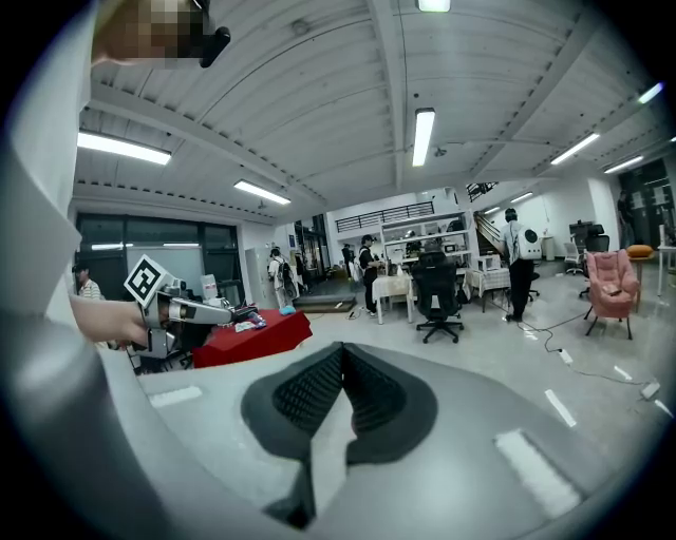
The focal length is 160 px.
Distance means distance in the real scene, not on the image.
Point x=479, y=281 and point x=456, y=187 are 2.52 m apart.
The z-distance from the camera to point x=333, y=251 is 6.97 m.
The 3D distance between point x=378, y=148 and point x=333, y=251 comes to 5.00 m.
